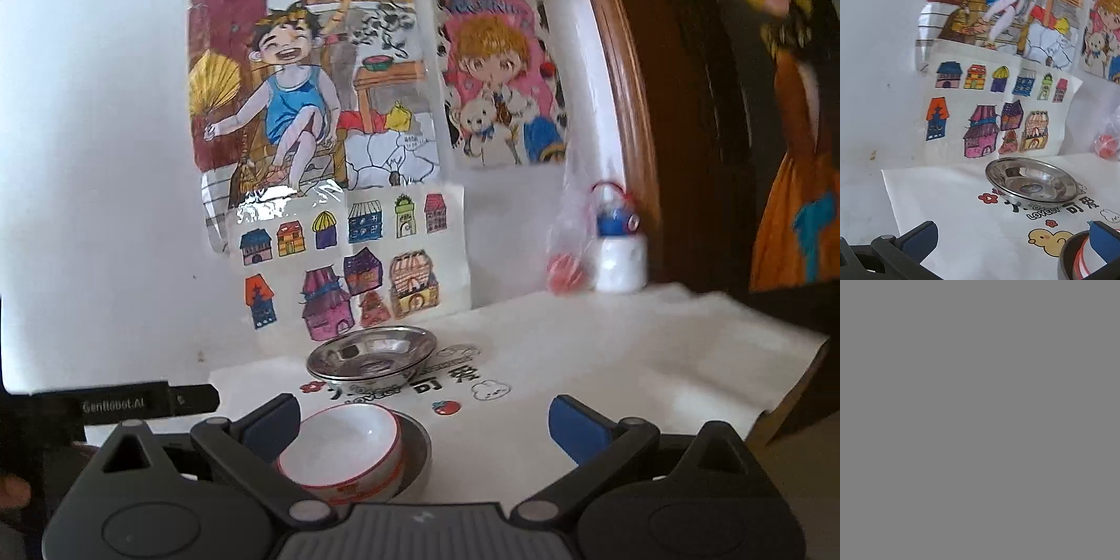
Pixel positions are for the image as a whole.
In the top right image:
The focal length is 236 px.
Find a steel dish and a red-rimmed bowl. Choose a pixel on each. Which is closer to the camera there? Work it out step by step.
Steel dish: pixel (1031, 180), depth ≈ 43.5 cm
Red-rimmed bowl: pixel (1080, 259), depth ≈ 19.8 cm
Compare the depths: 19.8 < 43.5
Closer to the camera: red-rimmed bowl
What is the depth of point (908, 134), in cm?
38.0
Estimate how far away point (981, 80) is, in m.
0.416
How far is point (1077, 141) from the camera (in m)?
0.661
